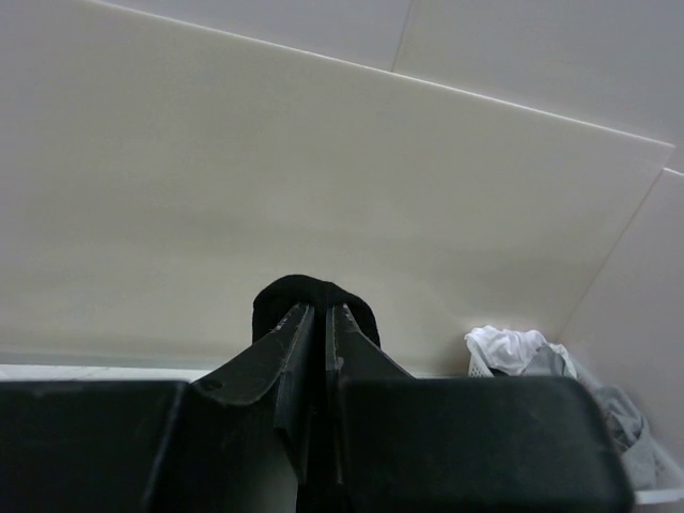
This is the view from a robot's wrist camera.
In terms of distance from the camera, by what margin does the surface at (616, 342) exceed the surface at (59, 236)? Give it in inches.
about 7.4 inches
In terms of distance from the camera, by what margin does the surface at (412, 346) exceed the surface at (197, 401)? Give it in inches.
about 32.3 inches
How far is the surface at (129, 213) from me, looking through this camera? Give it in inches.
about 24.0 inches
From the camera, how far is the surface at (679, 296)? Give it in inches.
about 27.4 inches
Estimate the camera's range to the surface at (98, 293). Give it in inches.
about 26.3 inches
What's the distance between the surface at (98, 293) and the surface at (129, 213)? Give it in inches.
about 6.2 inches
